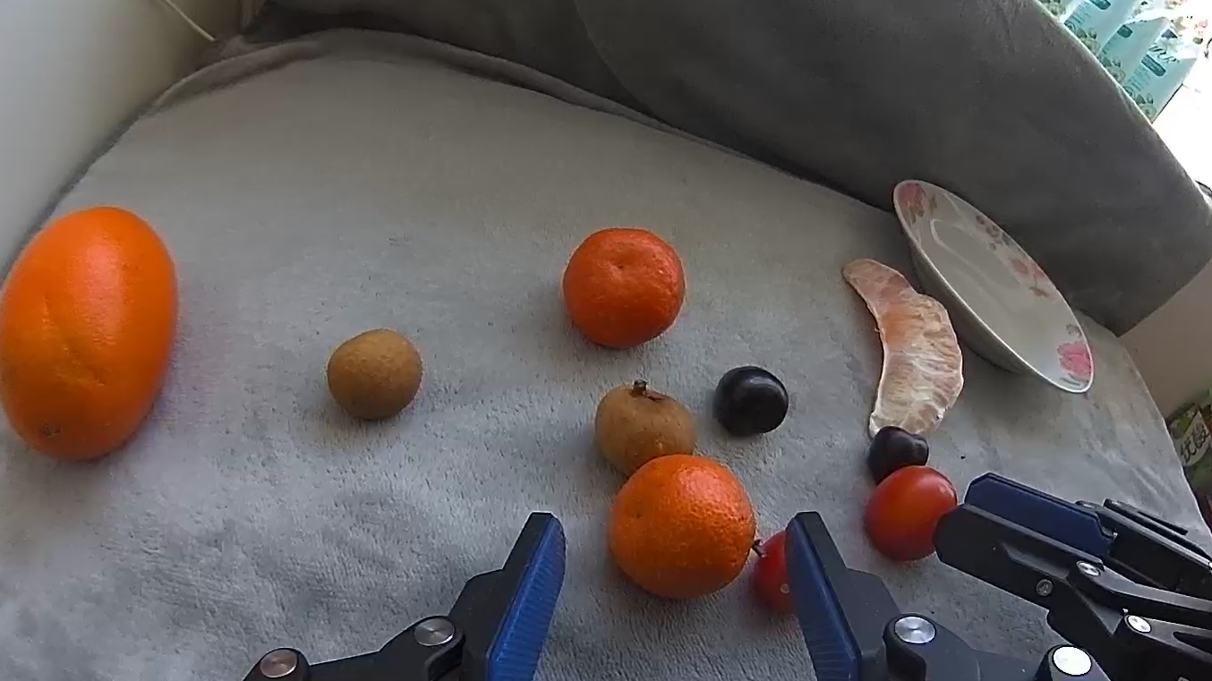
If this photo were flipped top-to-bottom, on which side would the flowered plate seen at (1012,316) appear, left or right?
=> Right
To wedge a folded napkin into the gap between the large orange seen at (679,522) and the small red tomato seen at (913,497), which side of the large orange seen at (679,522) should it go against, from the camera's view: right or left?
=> Right
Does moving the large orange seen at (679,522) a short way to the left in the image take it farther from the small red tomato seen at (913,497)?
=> Yes
